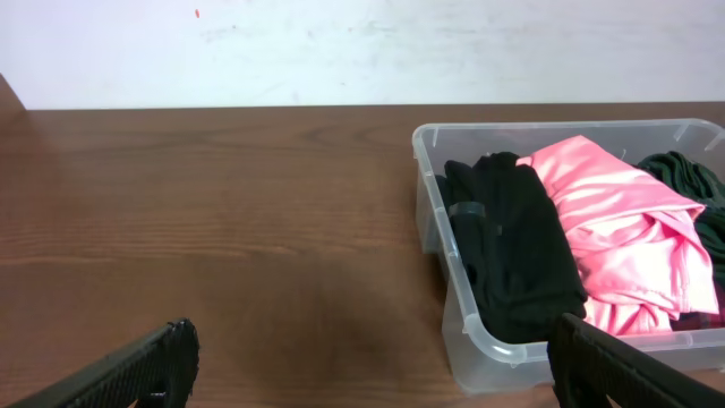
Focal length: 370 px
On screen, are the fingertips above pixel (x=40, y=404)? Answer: yes
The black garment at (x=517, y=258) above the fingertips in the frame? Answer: yes
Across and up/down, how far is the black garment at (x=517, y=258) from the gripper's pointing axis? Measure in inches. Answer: right 5.4 in / down 4.6 in
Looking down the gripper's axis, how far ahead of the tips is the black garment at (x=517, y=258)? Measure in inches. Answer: 8.0 in
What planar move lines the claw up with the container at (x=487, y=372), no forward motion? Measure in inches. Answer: right 3.9 in / down 7.1 in
